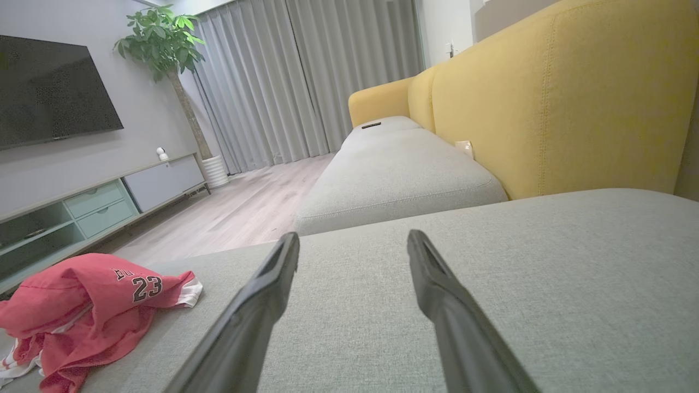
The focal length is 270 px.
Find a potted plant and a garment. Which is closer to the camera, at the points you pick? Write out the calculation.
Potted plant: pixel (163, 43), depth ≈ 274.4 cm
Garment: pixel (82, 305), depth ≈ 28.8 cm
Compare the depths: 28.8 < 274.4
Closer to the camera: garment
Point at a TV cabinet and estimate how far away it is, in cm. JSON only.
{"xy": [93, 201], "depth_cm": 185.1}
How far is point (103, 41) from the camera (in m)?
2.39
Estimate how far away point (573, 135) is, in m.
0.51
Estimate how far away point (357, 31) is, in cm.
328.8
